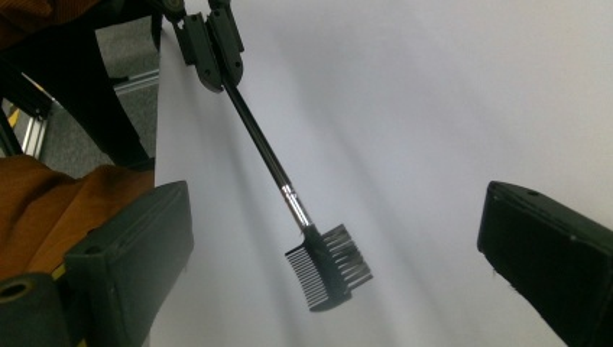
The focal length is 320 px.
From where the camera stands, is the point at (x=473, y=331) or the point at (x=197, y=139) closer?

The point at (x=473, y=331).

depth of the point at (x=193, y=193)
A rough figure will do.

25 cm.

Is it the case that the point at (x=221, y=201) lies farther from the camera than the point at (x=135, y=103)?

No.

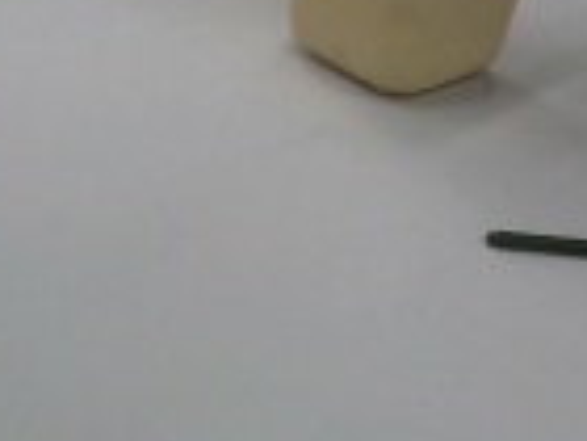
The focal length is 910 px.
From where the camera stands, is the point at (x=224, y=317) or the point at (x=383, y=149) closer?

The point at (x=224, y=317).

depth of the point at (x=153, y=115)
A rough figure will do.

36 cm.

Is it the case that the point at (x=132, y=140) lies farther from the camera than the point at (x=31, y=426)?

Yes.

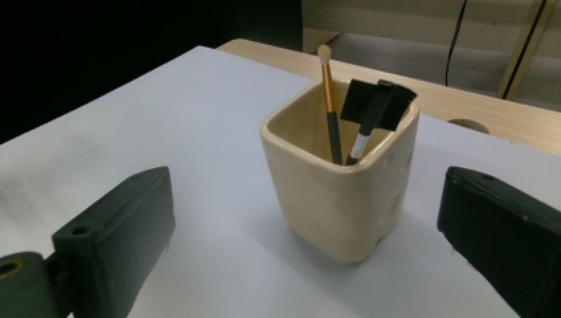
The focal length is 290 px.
From where the camera stands, is the point at (x=261, y=225) or the point at (x=465, y=96) closer?

The point at (x=261, y=225).

depth of the point at (x=500, y=237)
A rough figure will do.

7 cm.

Is it the case that the point at (x=130, y=190) lies farther from the camera than the point at (x=310, y=285)?

No.

